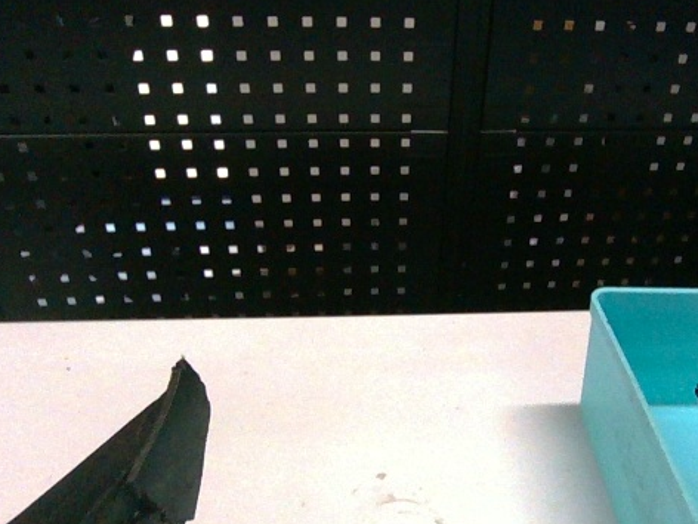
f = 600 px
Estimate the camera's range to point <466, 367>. Somewhere near 19.2 inches.
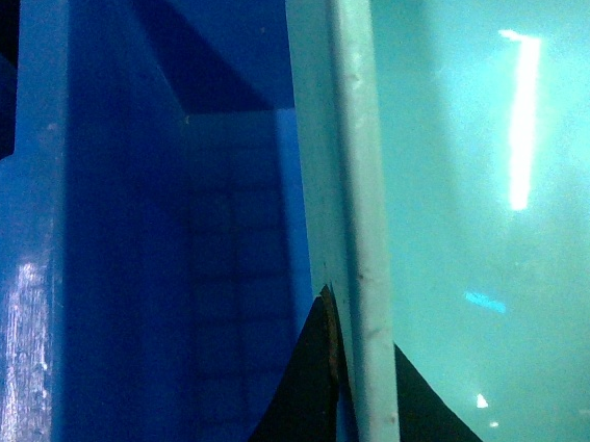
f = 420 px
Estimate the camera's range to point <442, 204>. Somewhere near 6.1 inches.
